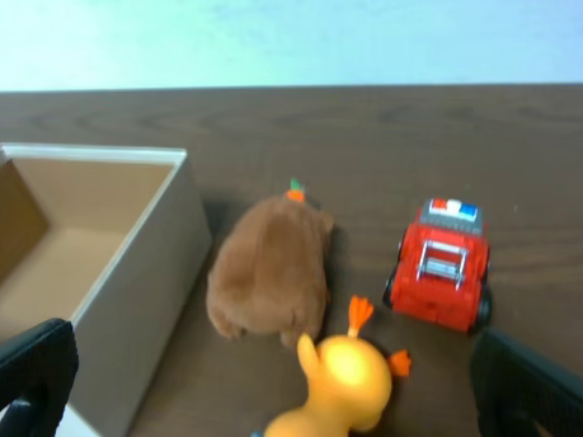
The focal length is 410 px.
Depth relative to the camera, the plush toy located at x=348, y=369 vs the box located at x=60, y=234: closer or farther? Closer
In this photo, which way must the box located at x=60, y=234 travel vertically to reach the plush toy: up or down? Down
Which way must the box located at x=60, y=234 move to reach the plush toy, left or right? Right
